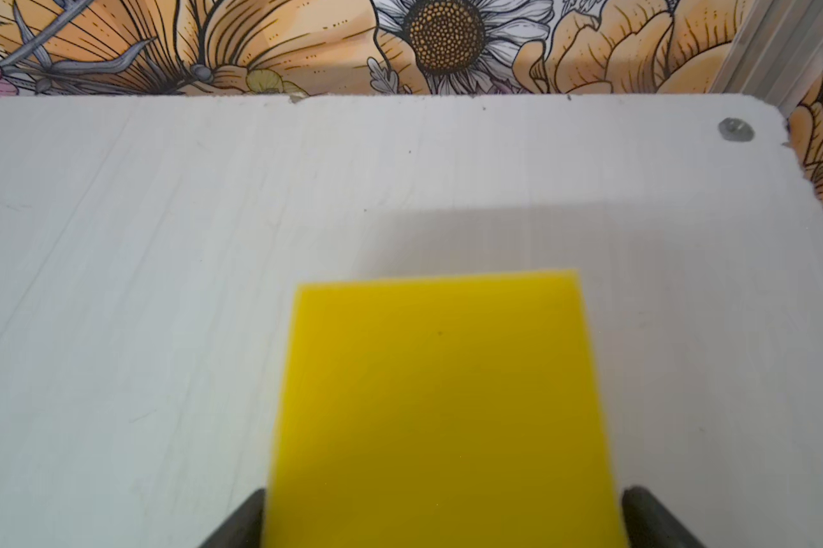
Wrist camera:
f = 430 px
Gripper frame: the white top board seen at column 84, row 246's up/down offset from the tool axis? In inches, please. Number only. Positive means down.
-1.0

how far in front of the tool tip is the white top board, along the approach
In inches, please. Number only.
3.1

Is the white top board located on the left relative to the gripper in this image? Return a boolean.
true

